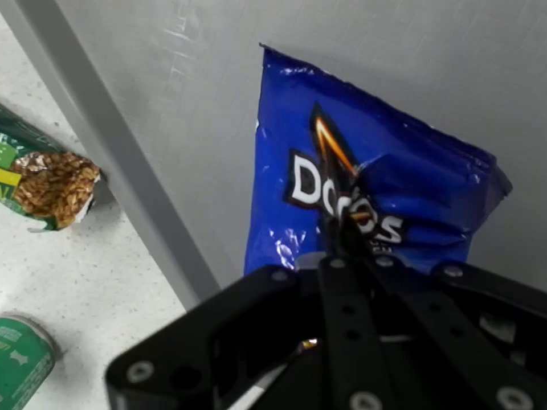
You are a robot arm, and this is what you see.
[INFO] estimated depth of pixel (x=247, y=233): 241 mm.
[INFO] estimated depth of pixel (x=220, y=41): 198 mm.
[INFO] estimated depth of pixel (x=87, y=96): 207 mm.
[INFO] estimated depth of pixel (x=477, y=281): 115 mm.
